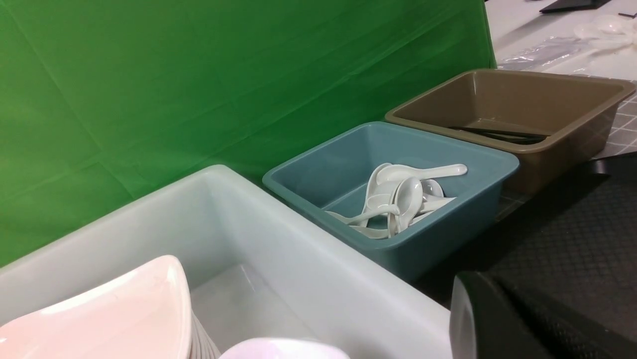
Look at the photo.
> Distance of pixel 394,323 from the lens, in centimeters? A rough figure will do. Digits only.
32
> How far is pixel 214,167 from me, looking through this camera, in centimeters? A rough figure will do. Digits only.
63
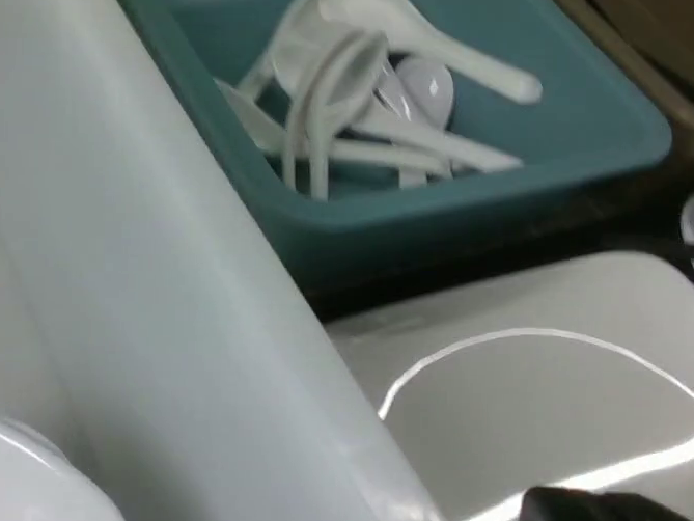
> Distance of pixel 370,435 from the lens, in centimeters? A rough figure will do. Digits only.
24
> How far is pixel 658,34 from me, looking through this camera, in centimeters? A rough figure will do. Digits only.
73
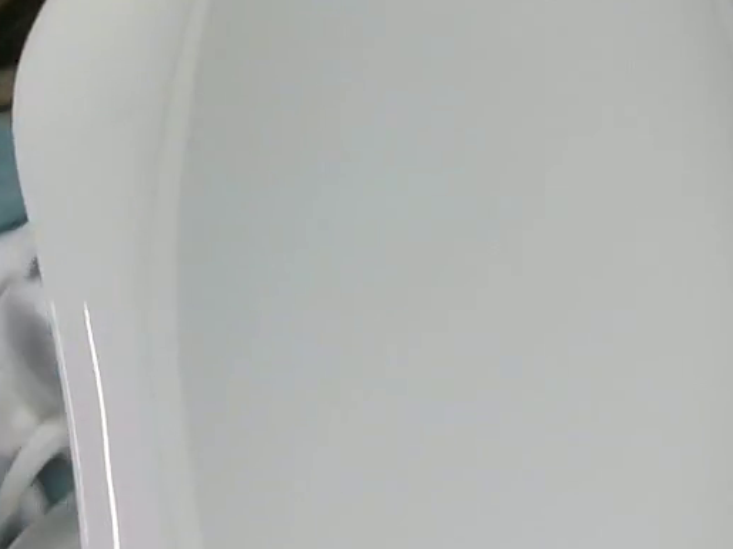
> Distance of pixel 47,404 from the lens, in centimeters? A rough figure will do. Digits only.
56
> How far is pixel 194,505 from me, looking through this camera, in centimeters? A rough figure will do. Digits only.
24
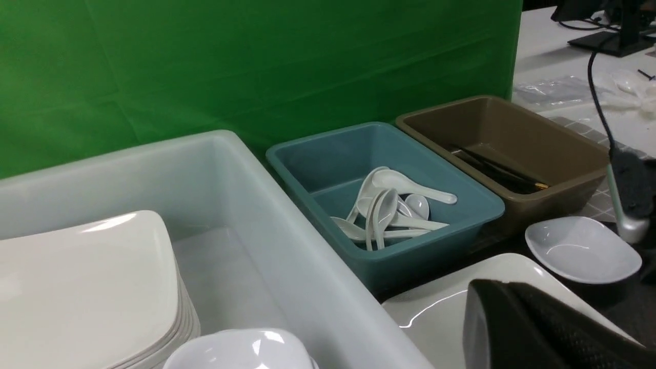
> Distance of pixel 319,339 from the lens, in centimeters? A rough figure will do. Digits only.
47
> How far is pixel 437,310 from me, looking through this camera, in centimeters? A rough figure will do. Digits only.
55
